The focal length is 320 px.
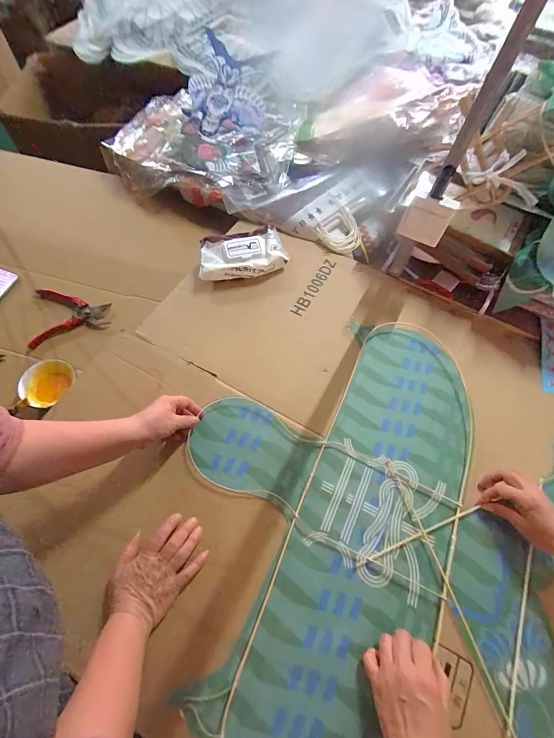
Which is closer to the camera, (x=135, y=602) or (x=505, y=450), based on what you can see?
(x=135, y=602)

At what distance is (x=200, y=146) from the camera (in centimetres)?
98.4

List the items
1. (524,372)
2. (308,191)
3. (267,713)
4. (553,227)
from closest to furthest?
(267,713), (553,227), (524,372), (308,191)

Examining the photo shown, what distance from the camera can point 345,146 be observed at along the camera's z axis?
91.4cm

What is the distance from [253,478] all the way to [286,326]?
1.088ft

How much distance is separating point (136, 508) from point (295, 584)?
0.29 m

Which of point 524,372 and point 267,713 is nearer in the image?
point 267,713

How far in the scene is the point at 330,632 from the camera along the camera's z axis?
17.81 inches

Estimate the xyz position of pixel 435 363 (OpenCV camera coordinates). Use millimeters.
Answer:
(329, -11, 675)

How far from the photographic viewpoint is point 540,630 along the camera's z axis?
46.4 cm

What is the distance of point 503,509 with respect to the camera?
0.51m

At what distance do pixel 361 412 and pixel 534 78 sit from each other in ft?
2.53

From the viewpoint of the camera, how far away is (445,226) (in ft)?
2.11

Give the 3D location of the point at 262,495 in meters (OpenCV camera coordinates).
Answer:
(-0.025, 0.213, 0.546)

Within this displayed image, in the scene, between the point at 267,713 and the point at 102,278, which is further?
the point at 102,278

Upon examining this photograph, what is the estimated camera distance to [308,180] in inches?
36.51

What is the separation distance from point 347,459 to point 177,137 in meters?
1.09

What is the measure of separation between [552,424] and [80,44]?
2.38 m

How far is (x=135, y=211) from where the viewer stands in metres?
1.05

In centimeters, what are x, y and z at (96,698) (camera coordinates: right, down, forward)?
(-21.5, 39.1, 38.5)

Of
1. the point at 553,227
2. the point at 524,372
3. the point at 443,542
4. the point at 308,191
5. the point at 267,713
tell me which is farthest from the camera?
the point at 308,191

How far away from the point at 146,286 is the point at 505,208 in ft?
2.82

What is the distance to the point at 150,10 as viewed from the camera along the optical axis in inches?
57.02
